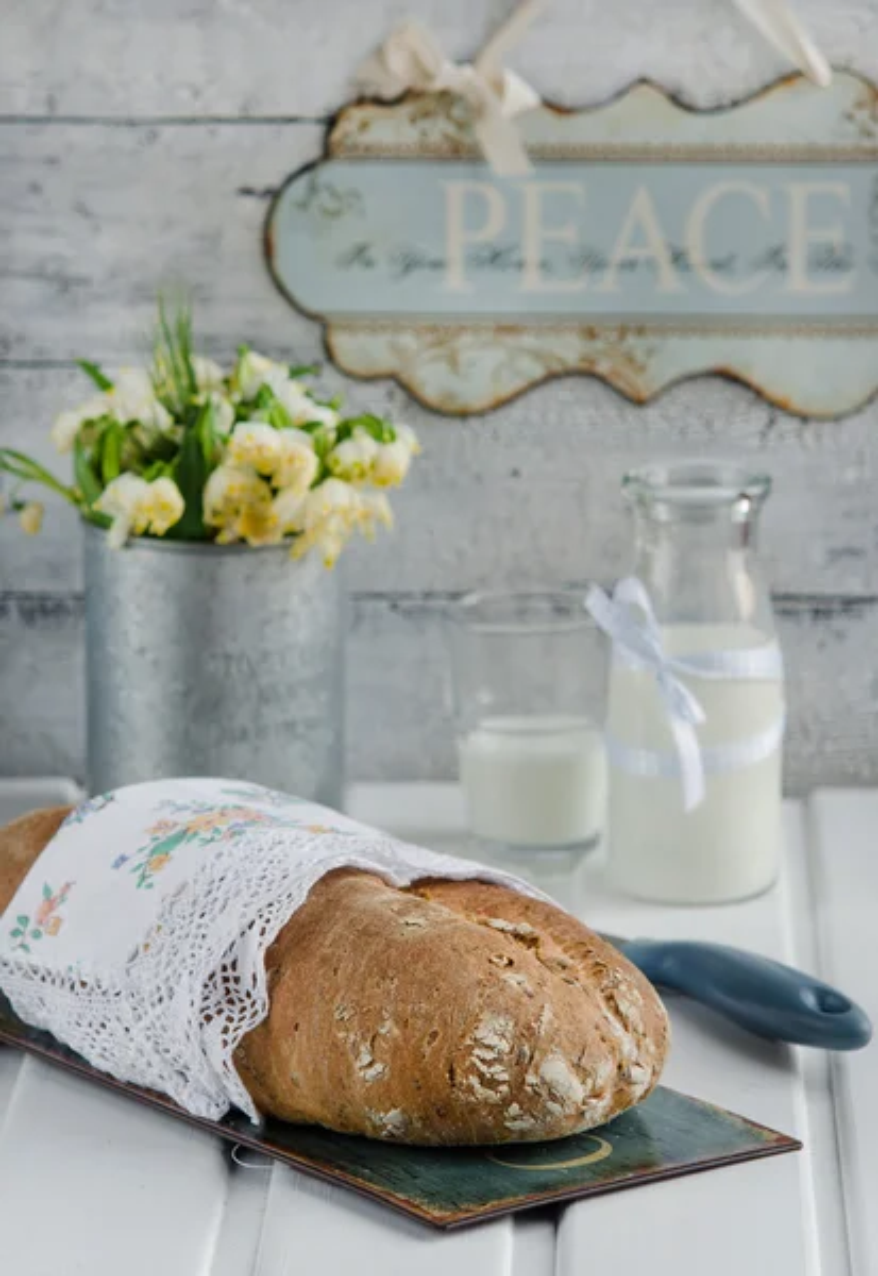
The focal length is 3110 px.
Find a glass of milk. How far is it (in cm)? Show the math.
Location: (734, 707)
Edge pixels: (696, 902), (700, 460)
Size in pixels = √((700 − 696)² + (902 − 460)²) = 442 px
Real size ≈ 17.3 cm
Depth = focal length × real size / size in pixels = 3110 × 17.3 / 442 = 121.7 cm
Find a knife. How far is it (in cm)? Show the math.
Location: (753, 992)
Edge pixels: (604, 936), (870, 1036)
Size in pixels = √((870 − 604)² + (1036 − 936)²) = 284 px
Real size ≈ 9.6 cm
Depth = focal length × real size / size in pixels = 3110 × 9.6 / 284 = 105.1 cm
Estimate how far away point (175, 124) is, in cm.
135.7
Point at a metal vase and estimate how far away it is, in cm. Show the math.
Location: (213, 666)
Edge pixels: (86, 600), (343, 732)
Size in pixels = √((343 − 86)² + (732 − 600)²) = 289 px
Real size ≈ 11.5 cm
Depth = focal length × real size / size in pixels = 3110 × 11.5 / 289 = 123.8 cm
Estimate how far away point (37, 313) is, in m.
1.375
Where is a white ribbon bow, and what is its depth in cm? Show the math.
Location: (670, 670)
Edge pixels: (617, 585), (704, 794)
Size in pixels = √((704 − 617)² + (794 − 585)²) = 226 px
Real size ≈ 8.7 cm
Depth = focal length × real size / size in pixels = 3110 × 8.7 / 226 = 119.7 cm
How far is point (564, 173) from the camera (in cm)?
134.7
